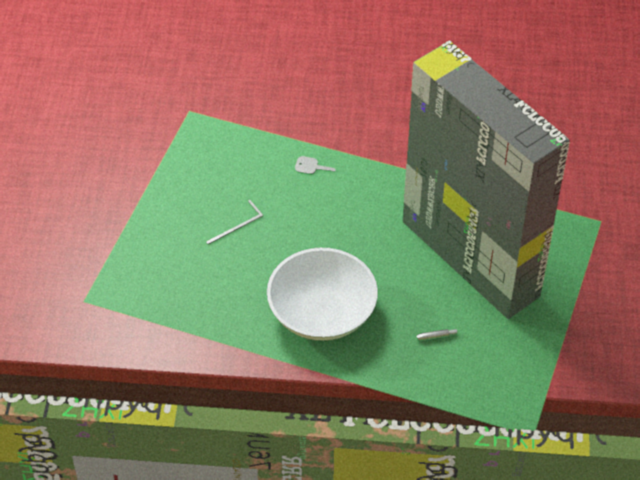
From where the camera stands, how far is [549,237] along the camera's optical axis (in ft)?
6.062

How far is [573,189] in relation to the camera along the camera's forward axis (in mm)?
2052

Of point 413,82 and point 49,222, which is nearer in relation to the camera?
point 413,82

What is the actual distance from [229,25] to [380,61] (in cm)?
22.2

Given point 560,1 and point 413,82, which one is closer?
point 413,82

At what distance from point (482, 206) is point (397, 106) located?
1.149 ft

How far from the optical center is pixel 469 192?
6.037ft

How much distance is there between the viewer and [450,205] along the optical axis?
1.892m

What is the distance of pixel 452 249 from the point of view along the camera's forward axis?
194.4cm

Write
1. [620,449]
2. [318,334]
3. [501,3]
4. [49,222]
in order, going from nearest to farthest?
[620,449] → [318,334] → [49,222] → [501,3]

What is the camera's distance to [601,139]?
82.90 inches

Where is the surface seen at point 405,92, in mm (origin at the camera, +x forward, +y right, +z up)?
(2158, 116, 200)

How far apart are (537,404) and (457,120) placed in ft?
1.134

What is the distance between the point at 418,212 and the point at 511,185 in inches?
9.04

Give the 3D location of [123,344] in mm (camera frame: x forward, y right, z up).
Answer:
(1898, -234, -125)

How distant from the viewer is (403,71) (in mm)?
2183

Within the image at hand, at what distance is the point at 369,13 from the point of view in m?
2.254
